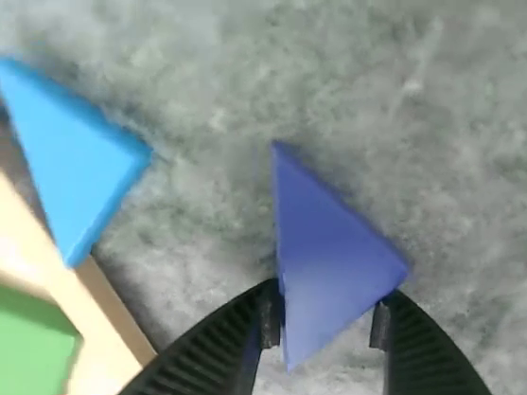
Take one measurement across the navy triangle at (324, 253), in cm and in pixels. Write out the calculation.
Real size ≈ 3.0 cm
Edges: (278, 256), (397, 249)
Size in pixels = sqrt((397 - 278)^2 + (256 - 249)^2) = 119 px
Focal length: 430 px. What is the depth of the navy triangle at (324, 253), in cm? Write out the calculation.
Depth = focal length * real size / size in pixels = 430 * 3.0 / 119 = 10.8 cm
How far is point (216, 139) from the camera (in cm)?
10.1
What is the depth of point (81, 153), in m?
0.092
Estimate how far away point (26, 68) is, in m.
0.092
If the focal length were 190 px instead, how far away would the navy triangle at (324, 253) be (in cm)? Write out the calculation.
Depth = focal length * real size / size in pixels = 190 * 3.0 / 119 = 4.8 cm
